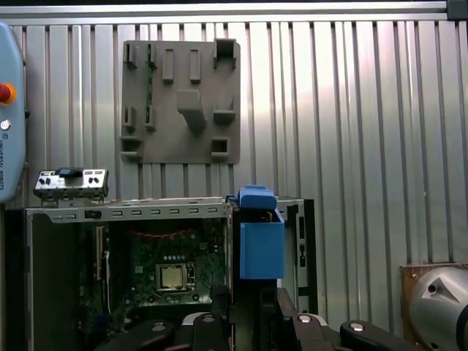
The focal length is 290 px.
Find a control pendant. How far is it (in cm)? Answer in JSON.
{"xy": [8, 110], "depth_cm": 45.8}
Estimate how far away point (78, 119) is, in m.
0.505
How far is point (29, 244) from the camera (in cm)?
33.3
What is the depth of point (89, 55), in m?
0.510
